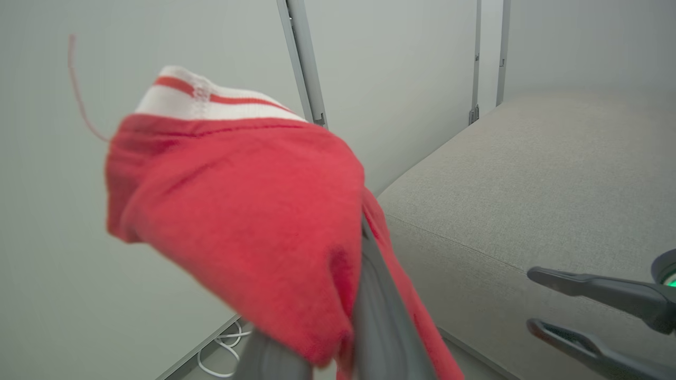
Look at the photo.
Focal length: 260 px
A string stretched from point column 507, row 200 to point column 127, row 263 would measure 757 mm.
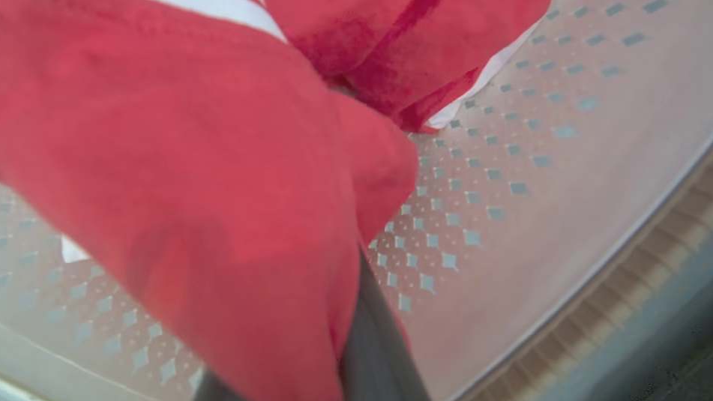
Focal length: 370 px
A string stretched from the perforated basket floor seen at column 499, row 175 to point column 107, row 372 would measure 164 mm.
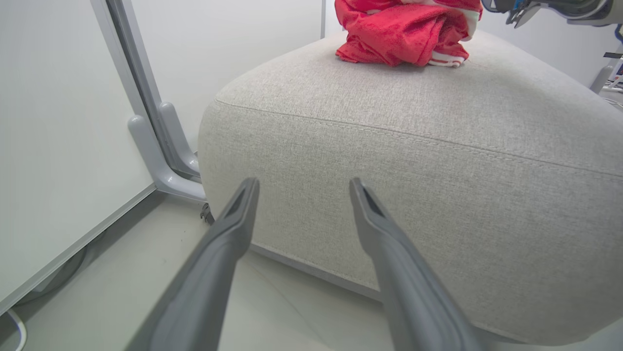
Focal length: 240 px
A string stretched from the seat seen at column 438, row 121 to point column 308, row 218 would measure 176 mm.
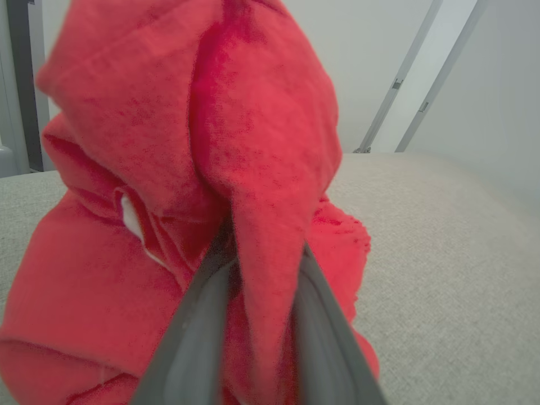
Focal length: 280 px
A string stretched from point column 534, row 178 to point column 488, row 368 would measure 741 mm.
